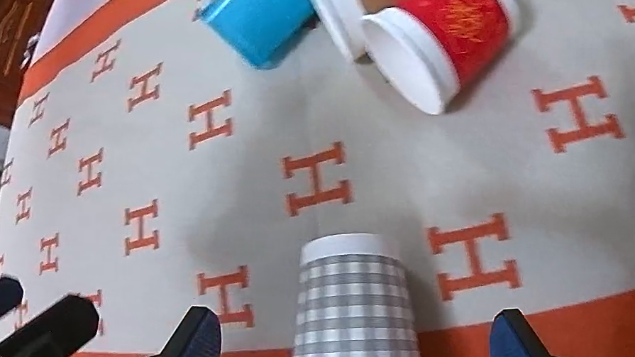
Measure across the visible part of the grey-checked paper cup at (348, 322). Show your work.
Actual span ≈ 5.9 cm
Opposite edges: (295, 322), (413, 322)
Span in pixels = 413 - 295 = 118 px
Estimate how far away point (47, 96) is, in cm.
50.9
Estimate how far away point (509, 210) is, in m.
0.242
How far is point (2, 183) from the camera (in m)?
0.520
